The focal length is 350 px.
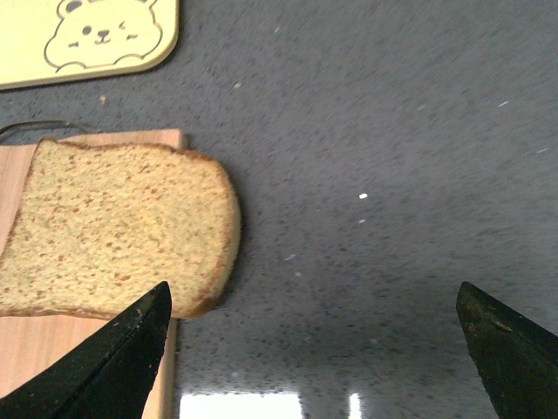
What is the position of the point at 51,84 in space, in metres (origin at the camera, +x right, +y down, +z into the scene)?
(-0.191, -0.109, 0.289)

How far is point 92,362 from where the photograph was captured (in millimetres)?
68

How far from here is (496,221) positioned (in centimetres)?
21.9

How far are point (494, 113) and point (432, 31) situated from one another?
84 mm

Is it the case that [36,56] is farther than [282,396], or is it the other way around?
[36,56]

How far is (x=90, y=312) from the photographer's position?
0.634 ft

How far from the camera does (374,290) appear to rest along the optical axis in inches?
8.40

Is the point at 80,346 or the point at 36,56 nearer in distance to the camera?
the point at 80,346

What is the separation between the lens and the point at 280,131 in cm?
25.5

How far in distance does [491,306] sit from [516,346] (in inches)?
0.44

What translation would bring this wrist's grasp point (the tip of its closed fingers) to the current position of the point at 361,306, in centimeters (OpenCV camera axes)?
(4.2, 3.4, 11.0)

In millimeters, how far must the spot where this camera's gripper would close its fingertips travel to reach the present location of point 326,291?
120

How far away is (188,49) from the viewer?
11.37 inches

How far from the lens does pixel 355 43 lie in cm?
27.5

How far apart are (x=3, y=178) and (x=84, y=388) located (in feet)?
0.82

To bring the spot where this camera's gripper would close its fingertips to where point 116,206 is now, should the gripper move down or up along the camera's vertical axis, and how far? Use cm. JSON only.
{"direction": "up", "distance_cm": 2.7}

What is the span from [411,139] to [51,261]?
24.6 cm

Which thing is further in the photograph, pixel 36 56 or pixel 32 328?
pixel 36 56

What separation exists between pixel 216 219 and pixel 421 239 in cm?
12.9

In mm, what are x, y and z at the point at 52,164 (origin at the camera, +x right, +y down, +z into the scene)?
(-149, -32, 227)

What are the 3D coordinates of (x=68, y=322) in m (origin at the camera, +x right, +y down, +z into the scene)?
(-0.126, 0.065, 0.205)

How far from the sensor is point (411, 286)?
0.695ft

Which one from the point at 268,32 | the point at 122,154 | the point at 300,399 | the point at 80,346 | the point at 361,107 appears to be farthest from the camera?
the point at 268,32

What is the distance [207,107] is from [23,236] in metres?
0.15

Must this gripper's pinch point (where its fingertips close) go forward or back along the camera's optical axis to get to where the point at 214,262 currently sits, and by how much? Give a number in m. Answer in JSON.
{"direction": "forward", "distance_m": 0.092}

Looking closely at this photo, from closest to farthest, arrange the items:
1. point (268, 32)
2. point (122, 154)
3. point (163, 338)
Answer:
point (163, 338) → point (122, 154) → point (268, 32)

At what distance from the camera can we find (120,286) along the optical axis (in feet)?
0.64
